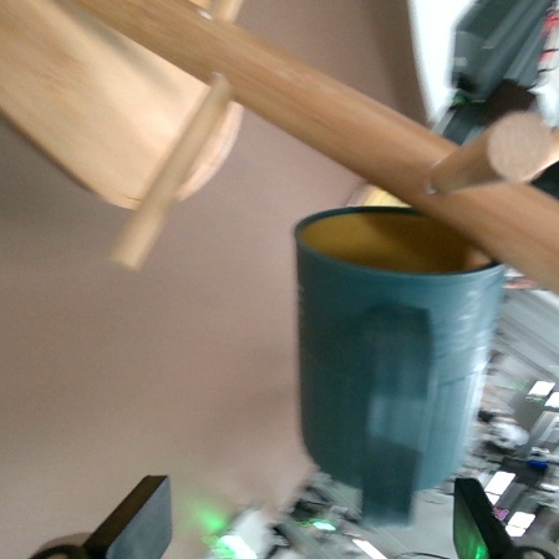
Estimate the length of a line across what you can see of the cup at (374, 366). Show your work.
True size ≈ 6.9 cm
Endpoints: (298, 366), (486, 366)
Apparent size = 486 - 298 = 188 px
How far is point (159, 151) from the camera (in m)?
0.343
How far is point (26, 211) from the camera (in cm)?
29.4
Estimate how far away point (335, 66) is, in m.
0.475
